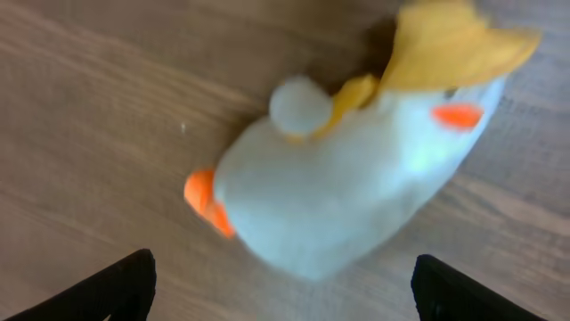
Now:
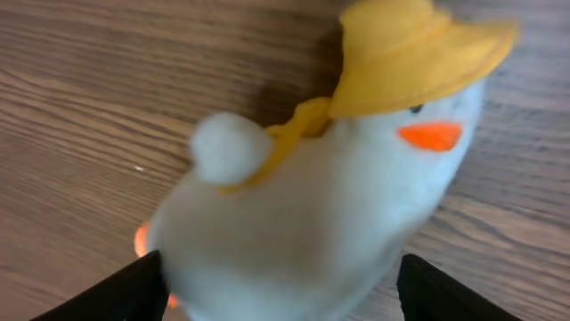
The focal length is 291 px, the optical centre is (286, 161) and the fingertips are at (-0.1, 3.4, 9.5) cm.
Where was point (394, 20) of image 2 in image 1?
[443, 19]
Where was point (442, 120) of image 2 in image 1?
[469, 104]
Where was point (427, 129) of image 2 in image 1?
[456, 110]
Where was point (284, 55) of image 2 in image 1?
[333, 38]
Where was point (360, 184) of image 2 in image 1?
[397, 149]
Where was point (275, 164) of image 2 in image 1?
[331, 125]
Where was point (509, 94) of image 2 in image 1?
[522, 93]
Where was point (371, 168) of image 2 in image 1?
[407, 138]
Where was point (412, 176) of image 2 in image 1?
[437, 147]
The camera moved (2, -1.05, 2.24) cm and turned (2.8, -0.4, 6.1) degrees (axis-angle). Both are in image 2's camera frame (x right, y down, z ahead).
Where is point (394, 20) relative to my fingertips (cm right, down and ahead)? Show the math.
Same point in image 1: (443, 19)
Lens distortion: small
With the camera's turn undone = (443, 19) rotated by (-2.8, 0.4, -6.1) degrees = (427, 20)
Disparity in x = 427 - 394 = 33 px
Pixels from centre = 427 - 286 = 141 px
Depth = (focal length · move right - pixels from centre · move ahead) / disparity = (291 · 2 - 141 · 2.24) / 33 = (582 - 315.84) / 33 = 266.16 / 33 = 8.1 cm
Right of the camera = (x - centre x) · depth / focal length = (394 - 286) · 8.1 / 291 = 3.0 cm
Down from the camera = (y - centre y) · depth / focal length = (20 - 161) · 8.1 / 291 = -3.9 cm
From the fingertips = (right, down, depth) - fingertips = (3.0, -3.9, 8.1) - (-0.1, 3.4, 9.5) = (3.1, -7.3, -1.4) cm
Between the fingers? no
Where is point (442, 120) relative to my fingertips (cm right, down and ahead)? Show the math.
Same point in image 1: (469, 104)
Lens distortion: small, but the shift is too small to rely on once the turn is undone
Depth by eye ≈ 7.9 cm
Right of the camera = (x - centre x) · depth / focal length = (442 - 286) · 7.9 / 291 = 4.2 cm
Down from the camera = (y - centre y) · depth / focal length = (120 - 161) · 7.9 / 291 = -1.1 cm
From the fingertips = (right, down, depth) - fingertips = (4.2, -1.1, 7.9) - (-0.1, 3.4, 9.5) = (4.3, -4.5, -1.6) cm
Between the fingers? no
